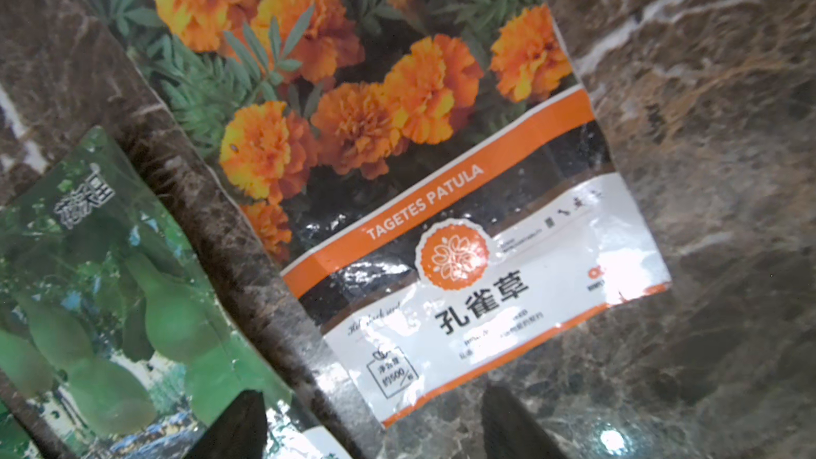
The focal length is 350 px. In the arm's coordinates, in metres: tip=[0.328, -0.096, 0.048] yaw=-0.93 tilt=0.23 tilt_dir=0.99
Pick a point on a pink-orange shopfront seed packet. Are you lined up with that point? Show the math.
Pink-orange shopfront seed packet: pixel (337, 33)
Spot straight below the gripper: (382, 327)
Offset right in the image ≈ -0.015 m
Offset up in the image ≈ 0.094 m
Image right, in the arm's axes = (cos(yaw), sin(yaw)) = (cos(-0.93), sin(-0.93)) = (0.598, -0.802)
Image up, in the arm's axes = (-sin(yaw), cos(yaw)) = (0.802, 0.598)
Move = offset right · image right + offset up · image up = -0.015 · (0.598, -0.802) + 0.094 · (0.802, 0.598) = (0.066, 0.068) m
New position = tip + move = (0.328, -0.096) + (0.066, 0.068) = (0.394, -0.028) m
Length of the move = √(0.066² + 0.068²) = 0.095 m
Lined up (within 0.02 m)? 0.095 ≥ 0.02, so no
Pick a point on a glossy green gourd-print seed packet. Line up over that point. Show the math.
Glossy green gourd-print seed packet: pixel (79, 290)
Spot straight below the gripper: (382, 327)
Offset right in the image ≈ -0.117 m
Offset up in the image ≈ 0.009 m
Image right, in the arm's axes = (cos(yaw), sin(yaw)) = (cos(-0.93), sin(-0.93)) = (0.598, -0.802)
Image up, in the arm's axes = (-sin(yaw), cos(yaw)) = (0.802, 0.598)
Move = offset right · image right + offset up · image up = -0.117 · (0.598, -0.802) + 0.009 · (0.802, 0.598) = (-0.063, 0.099) m
New position = tip + move = (0.328, -0.096) + (-0.063, 0.099) = (0.265, 0.003) m
Length of the move = √((-0.063)² + 0.099²) = 0.117 m
Already lined up (within 0.02 m)? 0.117 ≥ 0.02, so no
